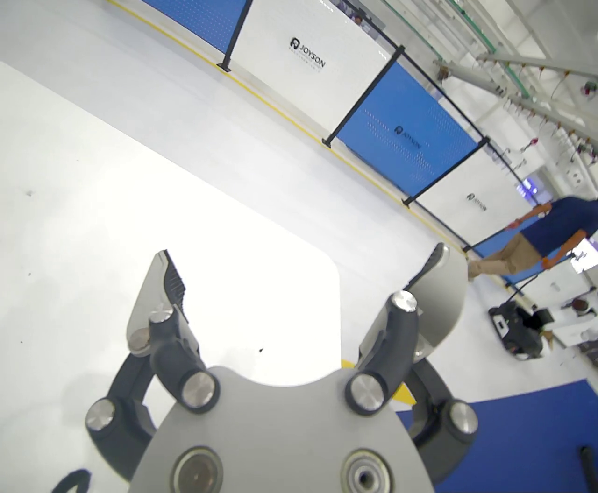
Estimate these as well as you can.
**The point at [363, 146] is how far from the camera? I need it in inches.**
106.3 in.

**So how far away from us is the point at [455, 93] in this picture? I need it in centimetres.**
387.4 cm.

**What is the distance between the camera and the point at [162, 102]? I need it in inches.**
59.5 in.

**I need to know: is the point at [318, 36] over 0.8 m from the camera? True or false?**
True.

